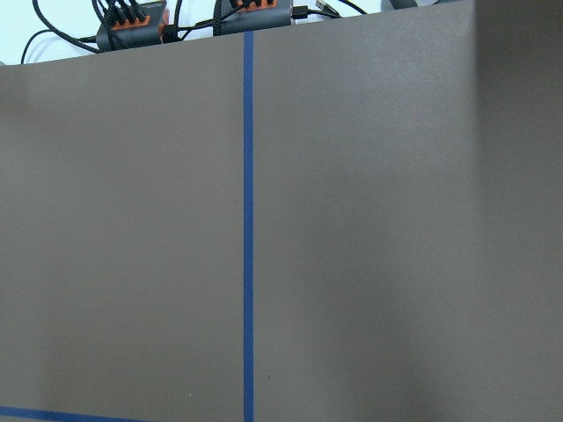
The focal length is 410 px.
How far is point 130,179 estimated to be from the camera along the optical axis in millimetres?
441

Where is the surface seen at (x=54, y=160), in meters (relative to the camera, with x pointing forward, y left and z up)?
(0.465, 0.261, 0.056)

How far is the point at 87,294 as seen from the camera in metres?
0.442

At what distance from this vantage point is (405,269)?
370mm

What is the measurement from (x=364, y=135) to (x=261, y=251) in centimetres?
15.0

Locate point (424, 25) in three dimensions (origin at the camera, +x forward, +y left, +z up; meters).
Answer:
(0.382, -0.135, 0.173)

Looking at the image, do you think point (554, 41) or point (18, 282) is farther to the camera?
point (18, 282)

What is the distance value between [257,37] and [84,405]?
430 mm

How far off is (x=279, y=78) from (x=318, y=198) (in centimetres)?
12.9

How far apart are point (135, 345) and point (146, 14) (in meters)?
0.419

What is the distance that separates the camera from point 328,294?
0.383 meters

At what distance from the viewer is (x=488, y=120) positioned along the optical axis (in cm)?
36.3

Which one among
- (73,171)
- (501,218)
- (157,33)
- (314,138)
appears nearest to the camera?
(501,218)

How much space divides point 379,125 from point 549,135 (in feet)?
0.474

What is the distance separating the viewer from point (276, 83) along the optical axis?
0.411m

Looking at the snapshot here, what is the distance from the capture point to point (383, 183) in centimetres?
38.0

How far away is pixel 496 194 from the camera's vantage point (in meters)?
0.357

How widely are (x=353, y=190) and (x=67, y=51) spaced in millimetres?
497

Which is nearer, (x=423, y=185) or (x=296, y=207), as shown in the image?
(x=423, y=185)

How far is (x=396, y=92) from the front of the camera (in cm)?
38.4

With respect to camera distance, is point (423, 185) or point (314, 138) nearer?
point (423, 185)

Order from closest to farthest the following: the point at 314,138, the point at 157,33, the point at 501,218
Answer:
1. the point at 501,218
2. the point at 314,138
3. the point at 157,33

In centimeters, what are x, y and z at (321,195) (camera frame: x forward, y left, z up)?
(39.2, -3.8, 1.3)
